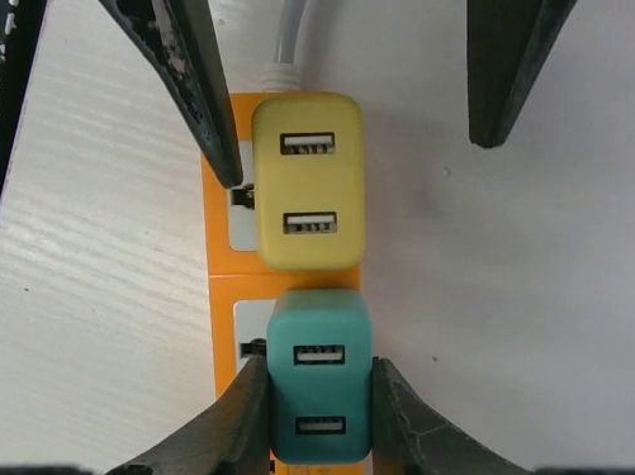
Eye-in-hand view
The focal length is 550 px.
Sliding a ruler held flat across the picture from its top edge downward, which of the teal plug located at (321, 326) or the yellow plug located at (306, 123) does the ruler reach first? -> The yellow plug
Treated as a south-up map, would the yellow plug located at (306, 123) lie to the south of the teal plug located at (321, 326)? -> Yes
